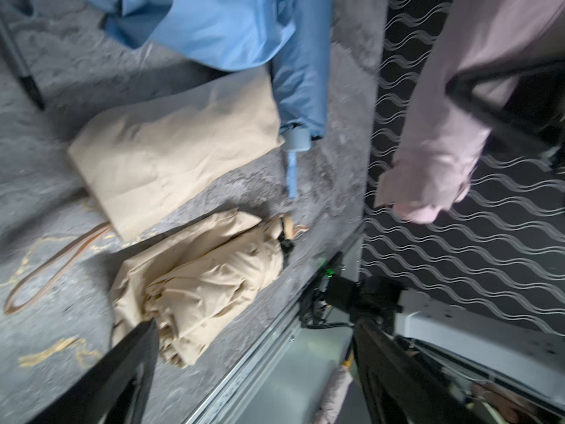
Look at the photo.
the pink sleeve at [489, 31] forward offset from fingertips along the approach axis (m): 0.117
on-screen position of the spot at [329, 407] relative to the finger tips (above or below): below
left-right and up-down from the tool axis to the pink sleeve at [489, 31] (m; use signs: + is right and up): (0.148, 0.110)
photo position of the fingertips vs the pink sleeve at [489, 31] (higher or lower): lower
